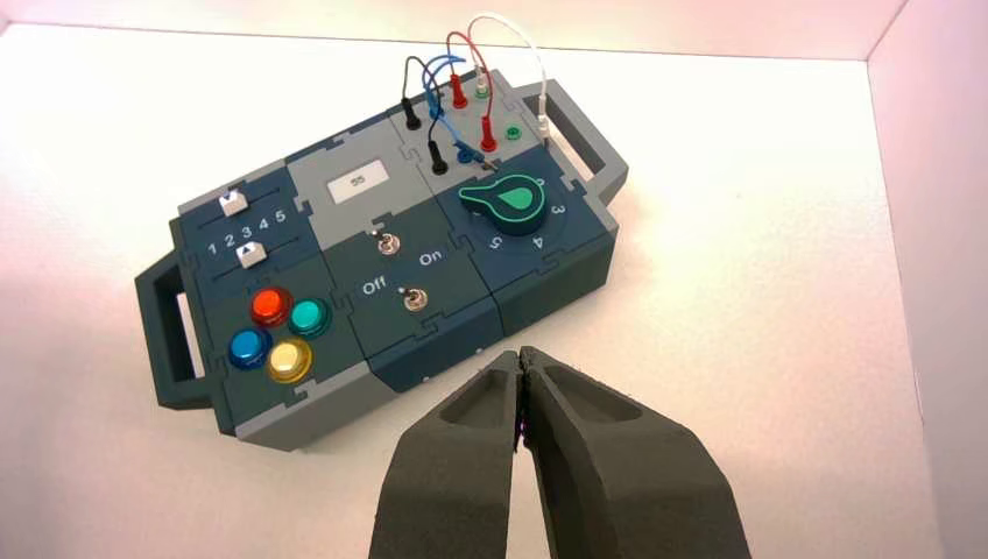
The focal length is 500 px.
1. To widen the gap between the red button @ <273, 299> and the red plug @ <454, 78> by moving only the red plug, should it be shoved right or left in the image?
right
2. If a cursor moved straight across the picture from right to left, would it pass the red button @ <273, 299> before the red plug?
no
